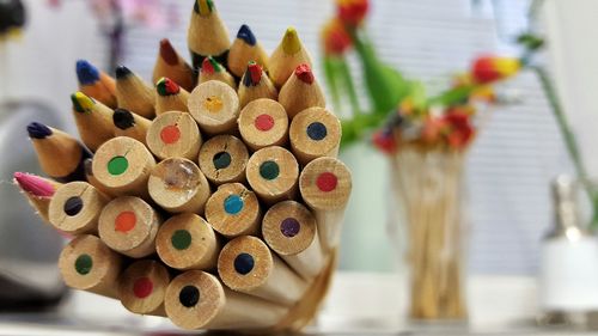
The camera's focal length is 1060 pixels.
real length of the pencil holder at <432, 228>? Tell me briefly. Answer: I'd put the pencil holder at <432, 228> at 4.2 inches.
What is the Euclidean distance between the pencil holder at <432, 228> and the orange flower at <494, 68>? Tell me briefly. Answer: approx 4.4 inches
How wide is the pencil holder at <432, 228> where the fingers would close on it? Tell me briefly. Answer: About 1.5 inches across.
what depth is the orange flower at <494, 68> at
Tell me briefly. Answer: About 26.6 inches.
